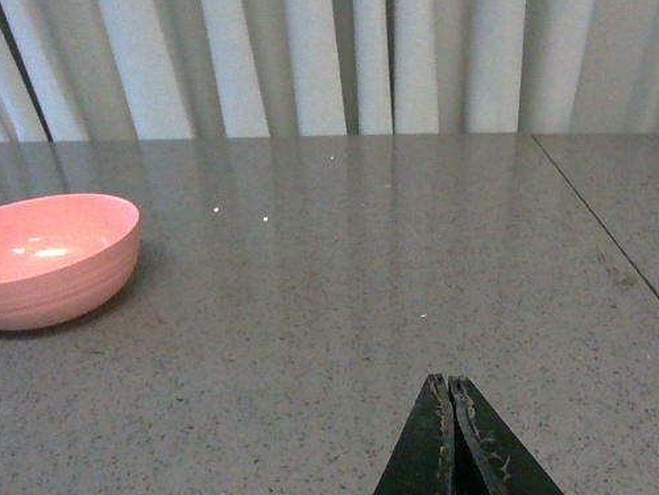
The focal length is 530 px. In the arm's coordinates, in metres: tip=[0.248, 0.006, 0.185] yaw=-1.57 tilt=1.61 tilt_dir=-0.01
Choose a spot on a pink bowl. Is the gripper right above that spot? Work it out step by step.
Pink bowl: at (29, 285)
Where the gripper would land: below the image
Offset right in the image ≈ -0.214 m
Offset up in the image ≈ 0.181 m
Image right, in the arm's axes = (cos(yaw), sin(yaw)) = (cos(-1.57), sin(-1.57)) = (0.001, -1.000)
Image up, in the arm's axes = (-sin(yaw), cos(yaw)) = (1.000, 0.001)
Move = offset right × image right + offset up × image up = -0.214 × (0.001, -1.000) + 0.181 × (1.000, 0.001) = (0.181, 0.214) m
Target = tip + move = (0.248, 0.006) + (0.181, 0.214) = (0.429, 0.220) m
Length of the move = √(0.181² + 0.214²) = 0.280 m
Lined up (within 0.02 m)? 0.280 ≥ 0.02, so no
